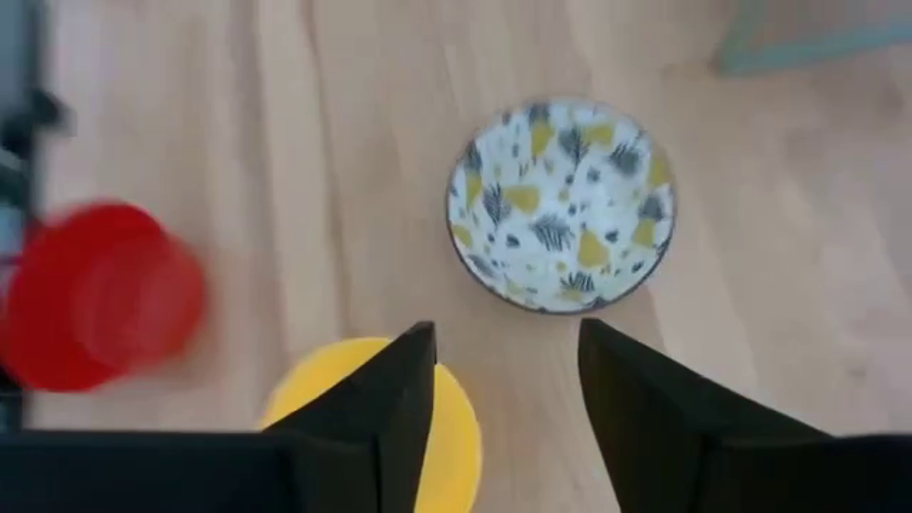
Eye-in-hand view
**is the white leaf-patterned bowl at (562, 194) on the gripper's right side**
Yes.

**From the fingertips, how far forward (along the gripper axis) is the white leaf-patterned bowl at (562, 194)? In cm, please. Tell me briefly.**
Roughly 19.0 centimetres.

